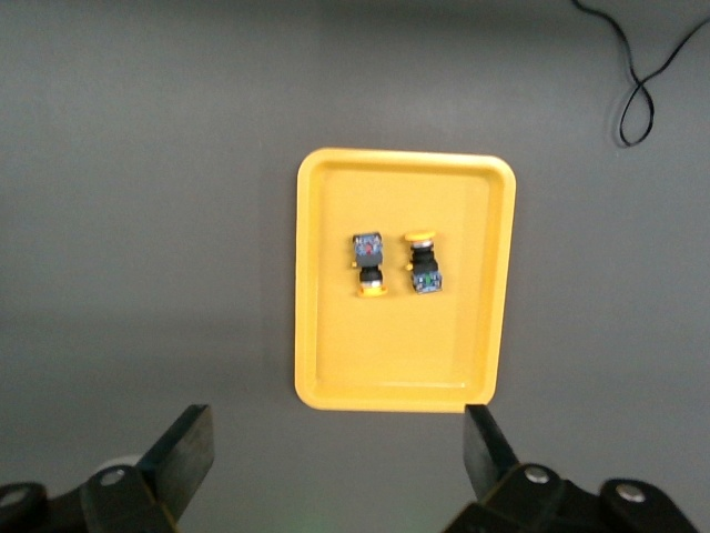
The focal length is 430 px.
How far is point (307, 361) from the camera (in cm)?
56.6
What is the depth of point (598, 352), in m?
0.59
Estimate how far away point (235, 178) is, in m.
0.54
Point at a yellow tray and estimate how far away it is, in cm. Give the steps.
Position in the image: (403, 350)
Edges: (395, 410), (408, 152)
Size in the image = √((408 - 395)² + (410 - 152)²) = 258 px
True size ≈ 33.6 cm
Depth = focal length · true size / size in the image = 430 · 33.6 / 258 = 56.0 cm
